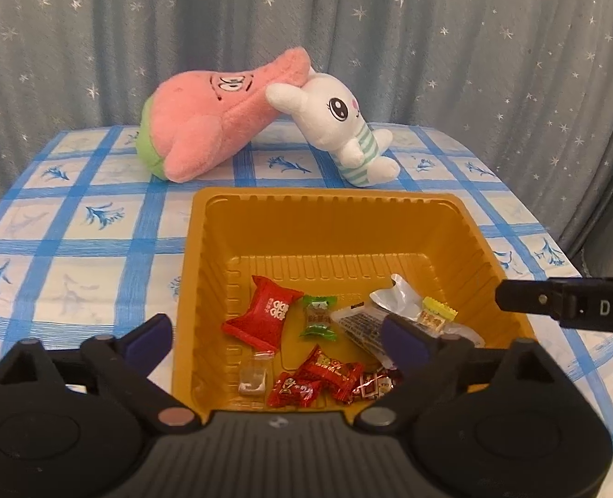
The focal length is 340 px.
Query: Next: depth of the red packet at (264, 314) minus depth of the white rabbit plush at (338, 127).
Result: Close to -10.9 centimetres.
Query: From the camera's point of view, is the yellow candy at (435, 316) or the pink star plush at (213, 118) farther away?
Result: The farther one is the pink star plush.
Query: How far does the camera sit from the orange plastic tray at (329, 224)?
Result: Around 33.0 centimetres.
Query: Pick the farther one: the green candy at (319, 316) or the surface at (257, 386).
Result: The more distant is the green candy at (319, 316).
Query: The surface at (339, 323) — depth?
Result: That's 27.8 centimetres.
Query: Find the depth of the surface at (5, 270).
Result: Its depth is about 26.6 centimetres.
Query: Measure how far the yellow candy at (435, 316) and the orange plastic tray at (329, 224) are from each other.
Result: Looks like 13.2 centimetres.
